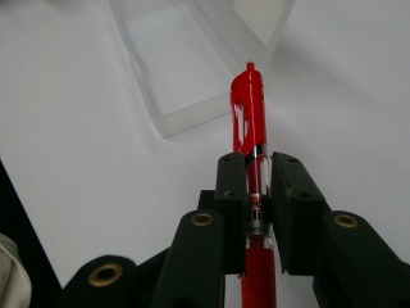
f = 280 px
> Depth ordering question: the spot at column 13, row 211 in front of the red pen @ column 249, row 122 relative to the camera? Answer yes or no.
no
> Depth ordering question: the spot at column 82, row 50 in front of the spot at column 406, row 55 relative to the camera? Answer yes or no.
no
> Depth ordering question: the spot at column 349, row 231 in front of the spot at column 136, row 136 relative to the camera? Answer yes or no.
yes
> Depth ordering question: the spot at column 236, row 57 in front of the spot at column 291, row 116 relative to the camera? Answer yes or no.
no
